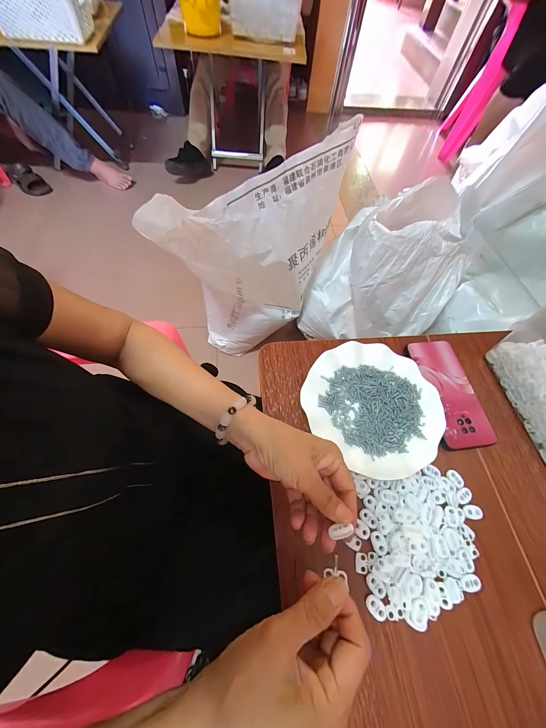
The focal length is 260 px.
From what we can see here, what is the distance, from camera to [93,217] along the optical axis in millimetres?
1422

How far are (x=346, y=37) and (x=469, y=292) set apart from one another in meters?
2.13

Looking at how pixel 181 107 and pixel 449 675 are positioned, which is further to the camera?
pixel 181 107

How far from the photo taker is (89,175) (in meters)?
1.32

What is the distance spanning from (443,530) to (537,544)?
12.7 cm

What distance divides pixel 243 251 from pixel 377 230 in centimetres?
29.3

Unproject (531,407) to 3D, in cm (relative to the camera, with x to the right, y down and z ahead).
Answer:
(36.5, 6.1, 36.9)

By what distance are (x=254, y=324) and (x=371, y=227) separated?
0.43 m

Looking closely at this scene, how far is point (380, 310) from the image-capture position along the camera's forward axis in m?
0.67

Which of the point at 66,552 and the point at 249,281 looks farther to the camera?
the point at 249,281

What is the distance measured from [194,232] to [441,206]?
0.84 m

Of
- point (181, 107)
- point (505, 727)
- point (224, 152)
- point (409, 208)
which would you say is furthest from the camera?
point (181, 107)

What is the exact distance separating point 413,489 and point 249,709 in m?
0.25

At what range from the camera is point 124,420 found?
351mm

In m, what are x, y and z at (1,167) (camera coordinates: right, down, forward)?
(-1.280, -0.924, 1.233)

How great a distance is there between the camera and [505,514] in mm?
329

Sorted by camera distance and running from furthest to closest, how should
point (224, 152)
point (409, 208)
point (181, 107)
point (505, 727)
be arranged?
point (181, 107), point (224, 152), point (409, 208), point (505, 727)

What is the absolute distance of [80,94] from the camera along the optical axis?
52.00 inches

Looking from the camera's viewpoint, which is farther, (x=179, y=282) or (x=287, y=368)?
(x=179, y=282)

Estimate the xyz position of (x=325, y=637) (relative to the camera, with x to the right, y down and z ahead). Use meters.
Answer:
(0.041, 0.213, 0.204)

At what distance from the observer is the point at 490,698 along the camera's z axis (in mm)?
247

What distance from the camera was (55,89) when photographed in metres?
1.10

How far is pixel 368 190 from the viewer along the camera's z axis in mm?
1479
